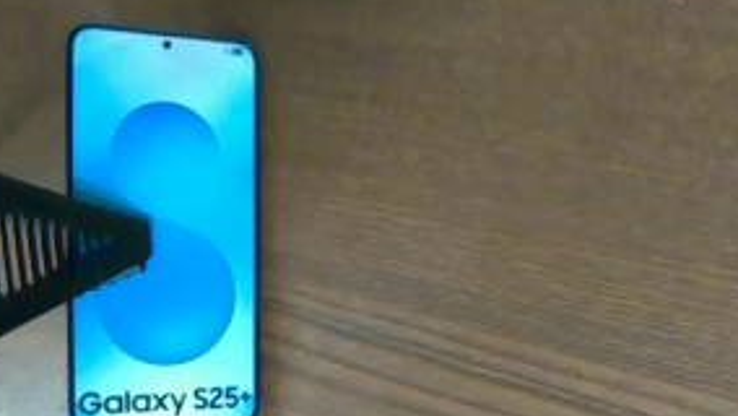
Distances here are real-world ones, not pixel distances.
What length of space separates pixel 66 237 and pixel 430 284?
0.135m

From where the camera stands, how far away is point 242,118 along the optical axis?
34.6 cm

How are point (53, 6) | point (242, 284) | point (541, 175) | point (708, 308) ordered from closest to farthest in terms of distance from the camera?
point (708, 308) → point (541, 175) → point (242, 284) → point (53, 6)

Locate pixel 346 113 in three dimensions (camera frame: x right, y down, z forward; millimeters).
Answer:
(-9, -37, 342)

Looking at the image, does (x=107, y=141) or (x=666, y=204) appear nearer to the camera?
(x=666, y=204)

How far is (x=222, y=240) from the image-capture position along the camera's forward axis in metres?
0.338

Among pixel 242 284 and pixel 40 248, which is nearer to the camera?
pixel 40 248

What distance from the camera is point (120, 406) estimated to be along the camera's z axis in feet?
1.039

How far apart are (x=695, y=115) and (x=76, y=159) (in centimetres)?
22.2

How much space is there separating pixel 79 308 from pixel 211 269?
53mm

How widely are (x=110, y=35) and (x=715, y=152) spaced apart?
0.730ft

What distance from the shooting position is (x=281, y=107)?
354mm

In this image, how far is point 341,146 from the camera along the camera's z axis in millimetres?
341

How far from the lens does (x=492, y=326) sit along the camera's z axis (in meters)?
0.311

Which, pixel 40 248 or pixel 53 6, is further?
pixel 53 6

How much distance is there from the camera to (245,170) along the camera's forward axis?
1.131 feet

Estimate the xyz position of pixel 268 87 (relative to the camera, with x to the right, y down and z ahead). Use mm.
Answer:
(-42, -49, 357)

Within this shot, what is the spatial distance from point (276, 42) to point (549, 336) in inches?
6.40

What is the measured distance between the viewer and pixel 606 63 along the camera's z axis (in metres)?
0.306

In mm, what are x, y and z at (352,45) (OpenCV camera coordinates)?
(-7, -63, 344)

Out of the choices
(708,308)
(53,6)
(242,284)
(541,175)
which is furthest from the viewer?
(53,6)

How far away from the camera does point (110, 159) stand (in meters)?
0.325

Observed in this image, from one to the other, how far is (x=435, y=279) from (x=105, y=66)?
150 millimetres
